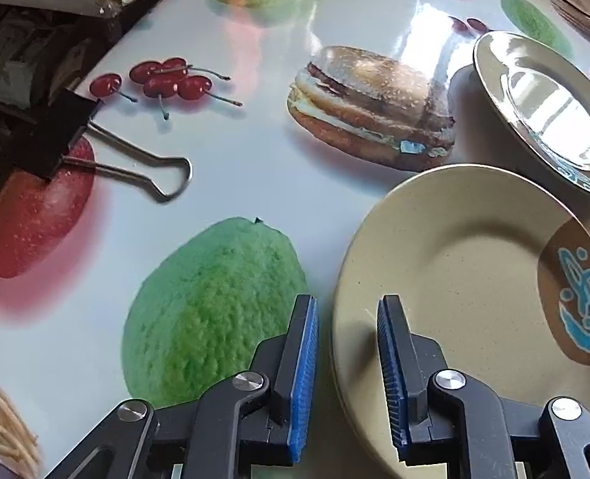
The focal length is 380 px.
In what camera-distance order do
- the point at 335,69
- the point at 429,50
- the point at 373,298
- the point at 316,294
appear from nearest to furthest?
the point at 373,298 < the point at 316,294 < the point at 335,69 < the point at 429,50

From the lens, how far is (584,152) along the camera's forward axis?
200mm

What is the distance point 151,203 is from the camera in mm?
157

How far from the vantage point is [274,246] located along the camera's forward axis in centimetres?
15.7

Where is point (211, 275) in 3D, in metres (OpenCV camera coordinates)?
(-0.033, 0.015, 0.149)

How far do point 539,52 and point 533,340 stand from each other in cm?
22.6

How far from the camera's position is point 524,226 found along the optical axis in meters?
0.153

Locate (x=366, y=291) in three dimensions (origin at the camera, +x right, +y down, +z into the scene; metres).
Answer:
(0.024, 0.018, 0.129)

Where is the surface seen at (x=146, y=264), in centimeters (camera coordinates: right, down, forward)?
(-6.0, 1.1, 14.7)

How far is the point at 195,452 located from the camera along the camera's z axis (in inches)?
2.38

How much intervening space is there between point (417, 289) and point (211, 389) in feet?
0.294

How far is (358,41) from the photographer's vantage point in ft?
0.703

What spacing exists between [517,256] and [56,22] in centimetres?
69.0

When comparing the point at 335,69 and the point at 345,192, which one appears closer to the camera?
the point at 345,192

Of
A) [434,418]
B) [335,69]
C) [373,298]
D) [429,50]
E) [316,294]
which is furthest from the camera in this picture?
[429,50]

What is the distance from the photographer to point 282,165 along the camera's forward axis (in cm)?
17.3

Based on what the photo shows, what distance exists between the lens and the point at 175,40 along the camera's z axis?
0.196m

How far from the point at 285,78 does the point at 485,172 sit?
0.114 metres

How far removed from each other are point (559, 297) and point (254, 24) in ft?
0.749

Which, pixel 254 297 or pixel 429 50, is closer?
pixel 254 297

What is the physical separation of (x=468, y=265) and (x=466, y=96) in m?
0.124

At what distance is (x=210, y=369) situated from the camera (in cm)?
13.5
